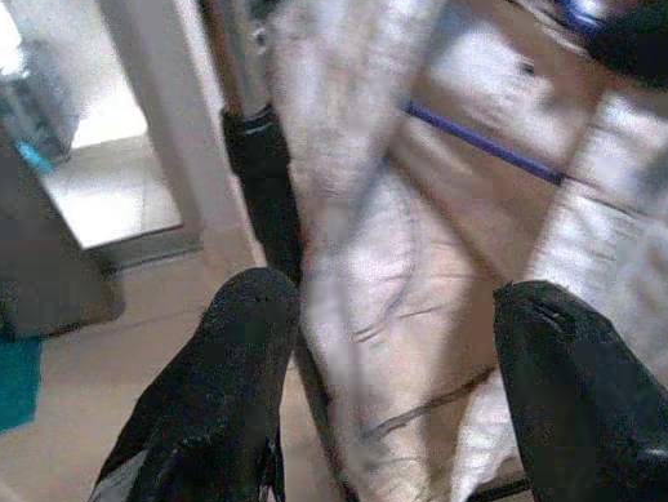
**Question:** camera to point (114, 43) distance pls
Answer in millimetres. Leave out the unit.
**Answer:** 925

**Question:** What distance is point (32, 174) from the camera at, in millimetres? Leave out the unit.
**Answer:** 948

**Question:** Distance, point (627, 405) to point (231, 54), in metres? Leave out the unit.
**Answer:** 0.211

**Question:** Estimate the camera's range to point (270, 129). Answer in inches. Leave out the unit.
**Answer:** 9.8

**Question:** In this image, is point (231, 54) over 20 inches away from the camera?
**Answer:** no

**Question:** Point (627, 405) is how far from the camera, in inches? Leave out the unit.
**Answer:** 2.4

